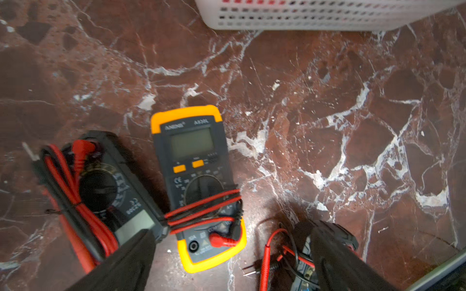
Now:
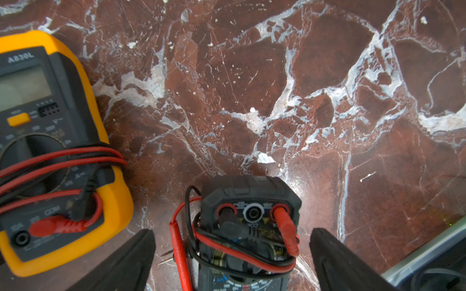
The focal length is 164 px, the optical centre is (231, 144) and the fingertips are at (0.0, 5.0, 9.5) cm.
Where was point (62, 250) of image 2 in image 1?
[215, 257]
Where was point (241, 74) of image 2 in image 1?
[314, 146]
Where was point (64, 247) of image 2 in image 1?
[216, 256]
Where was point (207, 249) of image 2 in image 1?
[304, 268]
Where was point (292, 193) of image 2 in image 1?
[355, 239]
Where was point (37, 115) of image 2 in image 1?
[208, 162]
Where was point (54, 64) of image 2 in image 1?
[219, 129]
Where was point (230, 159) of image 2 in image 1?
[299, 204]
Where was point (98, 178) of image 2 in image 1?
[240, 210]
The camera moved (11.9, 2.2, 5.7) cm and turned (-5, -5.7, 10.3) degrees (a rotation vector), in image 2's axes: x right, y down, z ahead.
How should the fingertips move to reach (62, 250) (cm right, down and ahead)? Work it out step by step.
Match in image 1: (215, 257)
Lens distortion: small
Without the rotation = (215, 257) rotated by (5, 5.7, -10.3) degrees = (250, 237)
Disparity in x = 250 − 62 = 188 px
Pixels from centre = 250 − 231 = 19 px
Depth = (focal length × move right − pixels from centre × move ahead) ÷ disparity = (164 × 11.9 − 19 × 5.7) ÷ 188 = (1951.6 − 108.3) ÷ 188 = 1843.3 ÷ 188 = 9.8 cm
Right of the camera ≈ -10.2 cm
Down from the camera ≈ 6.0 cm
From the fingertips = (right, down, depth) − fingertips = (-10.2, 6.0, 9.8) − (0.0, 5.0, 9.5) = (-10.2, 1.0, 0.3) cm
Between the fingers? no
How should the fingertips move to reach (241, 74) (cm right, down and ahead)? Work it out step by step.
Match in image 1: (314, 146)
Lens distortion: small
Without the rotation = (314, 146) rotated by (5, 5.7, -10.3) degrees = (334, 114)
Disparity in x = 334 − 241 = 93 px
Pixels from centre = 334 − 231 = 103 px
Depth = (focal length × move right − pixels from centre × move ahead) ÷ disparity = (164 × 11.9 − 103 × 5.7) ÷ 93 = (1951.6 − 587.1) ÷ 93 = 1364.5 ÷ 93 = 14.7 cm
Right of the camera ≈ 0.9 cm
Down from the camera ≈ -5.9 cm
From the fingertips = (right, down, depth) − fingertips = (0.9, -5.9, 14.7) − (0.0, 5.0, 9.5) = (0.9, -10.9, 5.2) cm
Between the fingers? no
